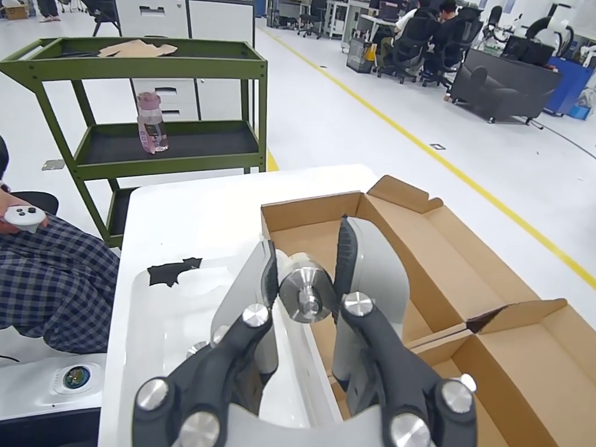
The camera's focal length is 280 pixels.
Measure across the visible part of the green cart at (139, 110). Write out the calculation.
True size ≈ 71.1 cm
Endpoints: (60, 152), (254, 50)
Apparent size = √((254 − 60)² + (152 − 50)²) = 219 px
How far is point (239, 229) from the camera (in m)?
0.56
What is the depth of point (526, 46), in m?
2.77
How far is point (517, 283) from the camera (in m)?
0.52
